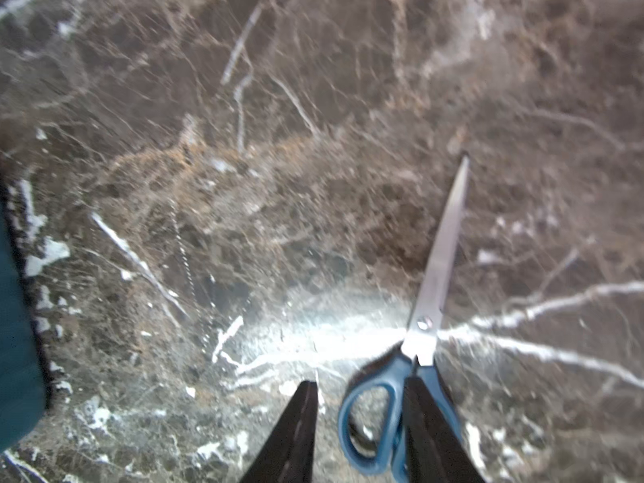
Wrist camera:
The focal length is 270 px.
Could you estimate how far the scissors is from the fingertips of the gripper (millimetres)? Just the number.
60
